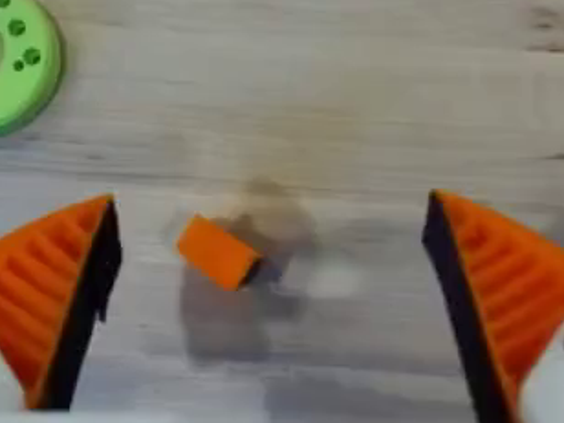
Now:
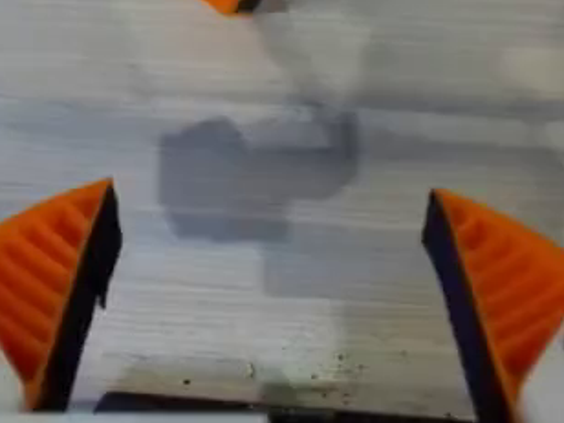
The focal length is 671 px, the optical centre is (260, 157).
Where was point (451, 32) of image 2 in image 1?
[416, 301]
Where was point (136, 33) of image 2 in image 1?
[149, 298]
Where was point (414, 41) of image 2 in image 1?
[386, 309]
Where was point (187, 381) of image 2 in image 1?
out of view
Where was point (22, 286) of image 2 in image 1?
on the gripper
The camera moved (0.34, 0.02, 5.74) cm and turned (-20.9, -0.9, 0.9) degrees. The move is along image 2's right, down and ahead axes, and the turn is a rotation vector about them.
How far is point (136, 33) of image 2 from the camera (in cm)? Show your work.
Match in image 1: (149, 298)
Lens distortion: small
Corrected for the turn = (149, 298) rotated by (20.9, 0.9, -0.9) degrees = (161, 52)
Shift in x = 161 - 136 = 25 px
Pixels from centre = 161 - 260 = -99 px
Depth = (focal length * move right - pixels from centre * move ahead) / shift = (671 * 0.34 - (-99) * 5.74) / 25 = (228.14 - (-568.26)) / 25 = 796.4 / 25 = 31.9 cm
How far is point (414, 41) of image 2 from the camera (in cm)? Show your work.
Match in image 1: (386, 309)
Lens distortion: small
Corrected for the turn = (386, 309) rotated by (20.9, 0.9, -0.9) degrees = (396, 59)
Shift in x = 396 - 414 = -18 px
Pixels from centre = 396 - 260 = 136 px
Depth = (focal length * move right - pixels from centre * move ahead) / shift = (671 * 0.34 - 136 * 5.74) / (-18) = (228.14 - 780.64) / (-18) = -552.5 / (-18) = 30.7 cm
